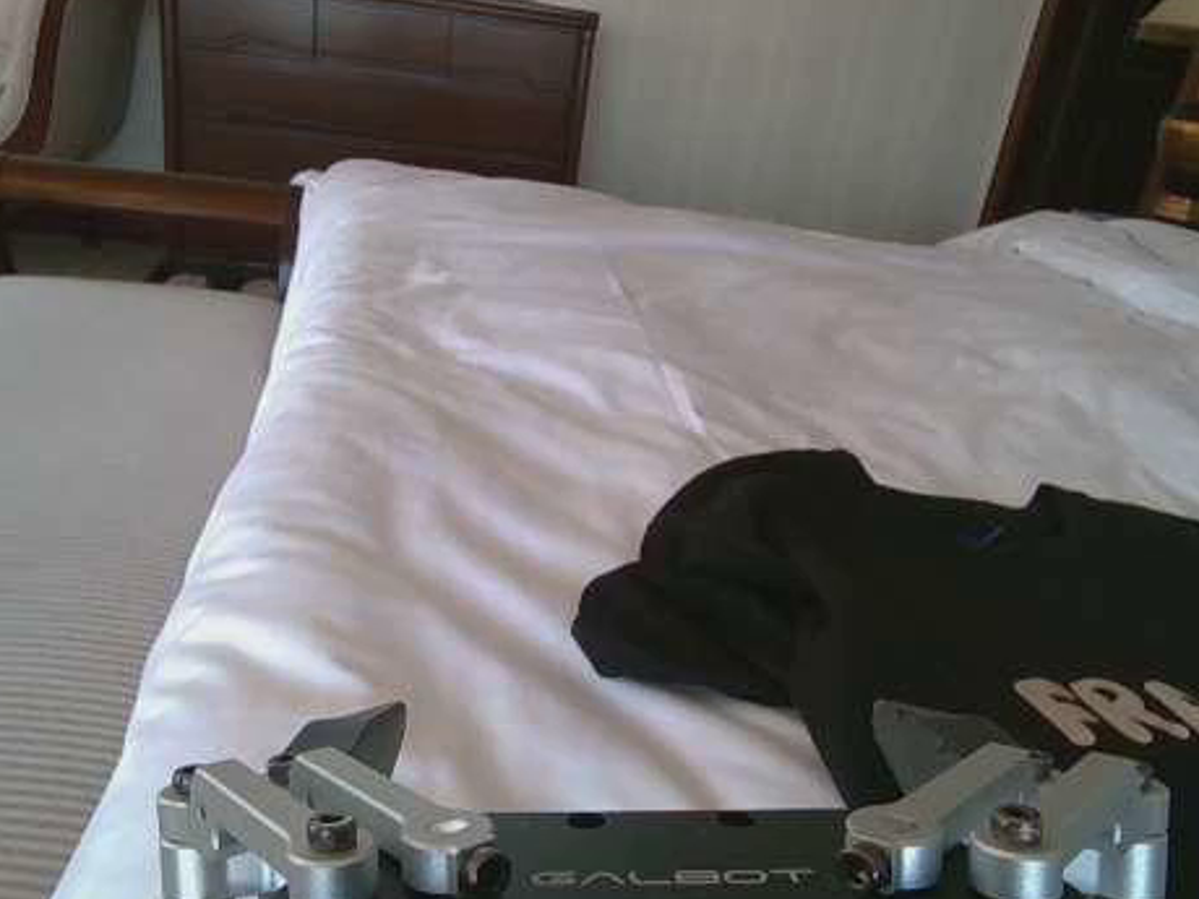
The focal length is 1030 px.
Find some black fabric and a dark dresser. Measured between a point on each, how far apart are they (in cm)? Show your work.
Black fabric: pixel (1077, 618), depth ≈ 55.5 cm
Dark dresser: pixel (301, 69), depth ≈ 275.3 cm
Gap across the image ≈ 158.5 cm
Depth gap = 275.3 − 55.5 = 219.8 cm
Distance = √(gap across the image² + depth gap²) = √(158.5² + 219.8²) = 271.0 cm
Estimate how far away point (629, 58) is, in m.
3.325
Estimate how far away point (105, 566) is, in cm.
78.0
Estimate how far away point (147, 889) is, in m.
0.319
